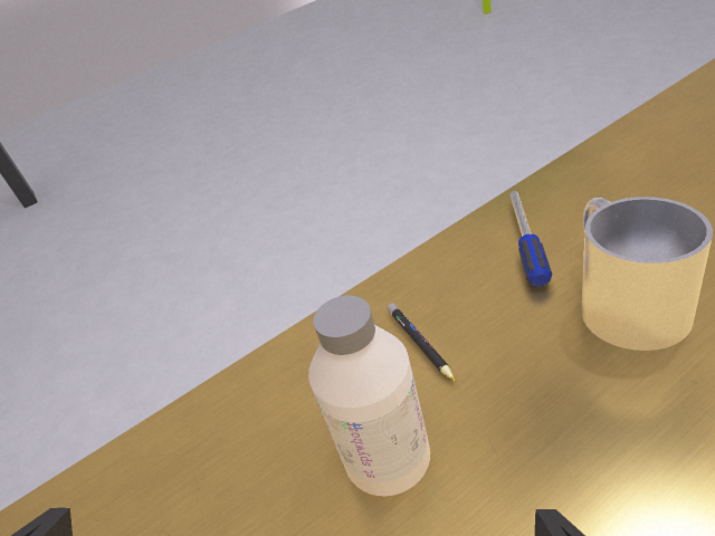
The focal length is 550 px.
[request] Is the screwdriver located at (531, 248) in excess of 30 centimeters from the lens?
[reply] yep
[request] Is the pen located at (420, 341) in excess of 30 centimeters from the lens?
[reply] yep
[request] Is the bottle located at (368, 399) in excess of 57 centimeters from the lens?
[reply] nope
[request] Is the mug located at (640, 287) in excess of 20 centimeters from the lens?
[reply] yep
[request] Is point (534, 467) in excess of 20 centimeters from the lens?
[reply] yep
[request] Is point (509, 412) in excess of 79 centimeters from the lens?
[reply] nope
